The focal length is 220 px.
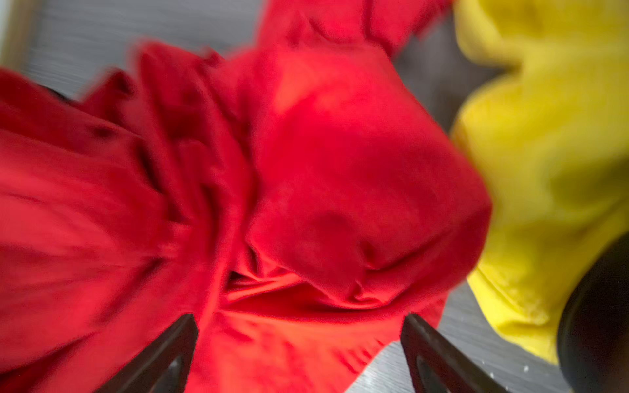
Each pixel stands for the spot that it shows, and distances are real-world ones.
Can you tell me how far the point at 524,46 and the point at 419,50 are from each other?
0.061 metres

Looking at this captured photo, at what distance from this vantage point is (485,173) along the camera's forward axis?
0.125 meters

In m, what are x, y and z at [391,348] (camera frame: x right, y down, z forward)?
(0.065, 0.105, 0.164)

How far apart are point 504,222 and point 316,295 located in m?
0.121

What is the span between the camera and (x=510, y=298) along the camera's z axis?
0.125 meters

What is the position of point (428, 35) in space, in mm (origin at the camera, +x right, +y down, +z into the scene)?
(94, -114, 166)

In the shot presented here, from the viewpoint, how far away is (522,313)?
12.4 centimetres

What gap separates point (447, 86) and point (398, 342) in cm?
17.9

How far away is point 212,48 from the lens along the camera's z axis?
0.215 m

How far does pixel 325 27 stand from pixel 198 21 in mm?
138

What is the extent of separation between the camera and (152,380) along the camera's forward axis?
62 millimetres

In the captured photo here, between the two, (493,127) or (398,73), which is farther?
(398,73)

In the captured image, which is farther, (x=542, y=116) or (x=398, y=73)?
(x=398, y=73)

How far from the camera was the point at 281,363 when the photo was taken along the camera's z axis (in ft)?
0.599

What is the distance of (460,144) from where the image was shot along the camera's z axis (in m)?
0.136

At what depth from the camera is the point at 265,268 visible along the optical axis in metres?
0.160

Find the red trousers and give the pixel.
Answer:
(340, 170)

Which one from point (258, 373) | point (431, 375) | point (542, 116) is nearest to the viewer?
point (431, 375)
